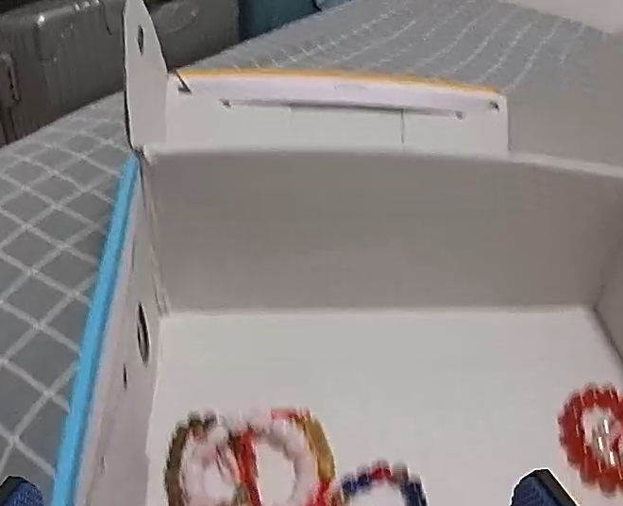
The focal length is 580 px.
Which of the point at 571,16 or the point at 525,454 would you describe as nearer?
the point at 525,454

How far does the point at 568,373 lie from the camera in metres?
0.355

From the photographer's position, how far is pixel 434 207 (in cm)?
34.5

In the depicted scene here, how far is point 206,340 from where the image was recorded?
0.354 meters

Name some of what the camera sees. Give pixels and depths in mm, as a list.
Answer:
- cardboard box [394,205]: 341 mm

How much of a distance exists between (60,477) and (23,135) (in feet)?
2.508

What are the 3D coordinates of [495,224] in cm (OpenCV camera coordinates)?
(11.7, -2.0, 35.8)

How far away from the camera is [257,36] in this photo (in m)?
1.052

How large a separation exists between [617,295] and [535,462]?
0.155m

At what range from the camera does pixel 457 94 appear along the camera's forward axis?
565mm

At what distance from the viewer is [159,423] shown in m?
0.301

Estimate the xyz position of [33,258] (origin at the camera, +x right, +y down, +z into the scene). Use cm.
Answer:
(-21.2, 0.0, 41.0)

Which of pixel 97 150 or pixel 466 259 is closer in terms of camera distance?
pixel 466 259

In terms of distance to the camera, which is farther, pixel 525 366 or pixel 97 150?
pixel 97 150

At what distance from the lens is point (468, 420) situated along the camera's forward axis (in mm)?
319

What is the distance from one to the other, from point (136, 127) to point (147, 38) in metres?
0.101

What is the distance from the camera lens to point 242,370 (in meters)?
0.336

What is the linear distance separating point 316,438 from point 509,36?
3.274 feet
